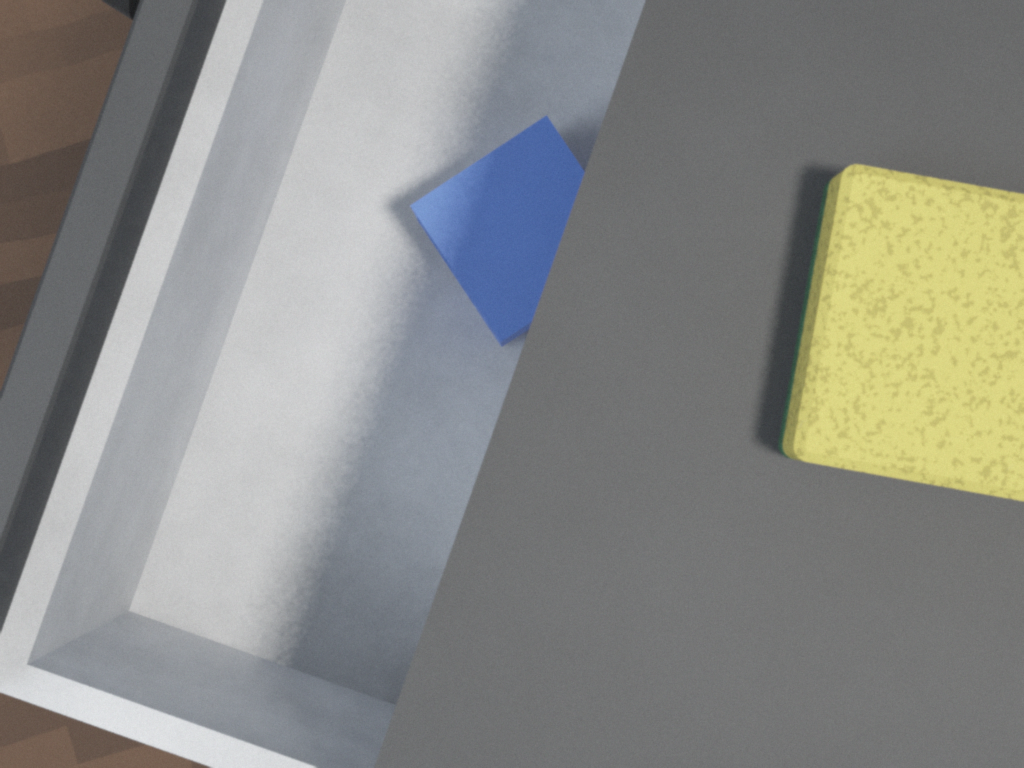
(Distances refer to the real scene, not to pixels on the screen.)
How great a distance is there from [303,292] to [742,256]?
0.649ft

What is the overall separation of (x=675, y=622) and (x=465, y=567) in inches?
1.79

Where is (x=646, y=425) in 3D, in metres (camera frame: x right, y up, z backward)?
(0.028, -0.009, -0.408)

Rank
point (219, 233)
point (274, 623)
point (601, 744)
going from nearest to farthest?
point (601, 744)
point (219, 233)
point (274, 623)

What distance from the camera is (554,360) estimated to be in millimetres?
408

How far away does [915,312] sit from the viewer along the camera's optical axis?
38.3cm

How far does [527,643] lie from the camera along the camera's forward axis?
16.05 inches

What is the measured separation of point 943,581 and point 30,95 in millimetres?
1232

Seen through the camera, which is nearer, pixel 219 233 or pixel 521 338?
pixel 219 233

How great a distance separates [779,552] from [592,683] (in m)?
0.05

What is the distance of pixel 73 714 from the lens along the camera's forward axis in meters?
0.45

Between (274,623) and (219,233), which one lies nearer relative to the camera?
(219,233)

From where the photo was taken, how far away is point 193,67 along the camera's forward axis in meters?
0.44

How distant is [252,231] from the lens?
1.814 ft

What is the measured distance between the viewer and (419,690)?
1.337 ft

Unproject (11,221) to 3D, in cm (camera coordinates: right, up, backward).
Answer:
(-39.0, 12.7, -151.6)

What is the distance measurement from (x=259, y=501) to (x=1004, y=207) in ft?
0.87

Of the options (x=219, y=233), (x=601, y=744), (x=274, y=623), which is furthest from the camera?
(x=274, y=623)

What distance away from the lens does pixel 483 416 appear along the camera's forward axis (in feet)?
1.88

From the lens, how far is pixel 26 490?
1.398 feet

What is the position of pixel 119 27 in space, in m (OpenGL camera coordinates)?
(-0.306, 0.278, -1.518)

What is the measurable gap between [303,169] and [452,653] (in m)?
0.21

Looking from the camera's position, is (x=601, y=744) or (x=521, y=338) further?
(x=521, y=338)
